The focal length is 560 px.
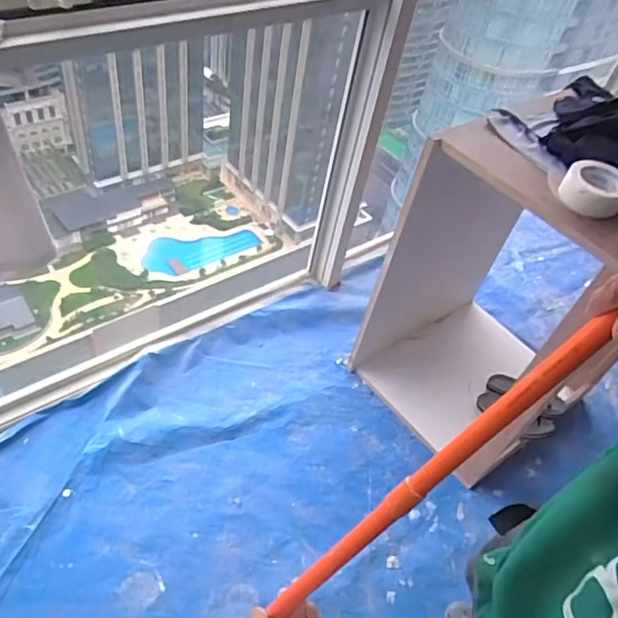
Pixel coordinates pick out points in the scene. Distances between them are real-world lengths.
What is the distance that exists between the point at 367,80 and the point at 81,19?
794 millimetres

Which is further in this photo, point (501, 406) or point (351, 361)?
point (351, 361)

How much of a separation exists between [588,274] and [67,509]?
1.953m

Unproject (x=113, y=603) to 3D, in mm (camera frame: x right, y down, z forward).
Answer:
(-434, 657, 1154)

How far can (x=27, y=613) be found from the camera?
1110 mm

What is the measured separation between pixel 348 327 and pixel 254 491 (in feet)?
2.154

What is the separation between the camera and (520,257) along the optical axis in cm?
222.7

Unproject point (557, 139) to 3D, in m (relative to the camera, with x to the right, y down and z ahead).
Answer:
(0.486, -0.325, 1.168)

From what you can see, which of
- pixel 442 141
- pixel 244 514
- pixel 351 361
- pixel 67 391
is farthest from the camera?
pixel 351 361

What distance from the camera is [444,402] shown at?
5.480 feet

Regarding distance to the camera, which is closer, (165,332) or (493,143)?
(493,143)

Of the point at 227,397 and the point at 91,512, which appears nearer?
the point at 91,512

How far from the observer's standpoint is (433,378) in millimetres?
1729

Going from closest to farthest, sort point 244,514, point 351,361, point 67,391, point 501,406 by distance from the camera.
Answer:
point 501,406, point 244,514, point 67,391, point 351,361

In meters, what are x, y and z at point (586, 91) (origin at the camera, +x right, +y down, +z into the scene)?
(0.660, -0.511, 1.435)

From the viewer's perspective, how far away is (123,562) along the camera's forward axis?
1.212 meters

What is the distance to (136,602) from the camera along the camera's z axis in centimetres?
116.5

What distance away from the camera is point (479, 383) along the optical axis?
5.650ft

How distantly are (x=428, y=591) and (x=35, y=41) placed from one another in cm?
137.7

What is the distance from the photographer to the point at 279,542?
4.275 feet

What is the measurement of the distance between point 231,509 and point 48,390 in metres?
0.606

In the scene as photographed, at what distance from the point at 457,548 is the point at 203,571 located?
62.2cm

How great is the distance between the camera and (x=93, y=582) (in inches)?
46.16
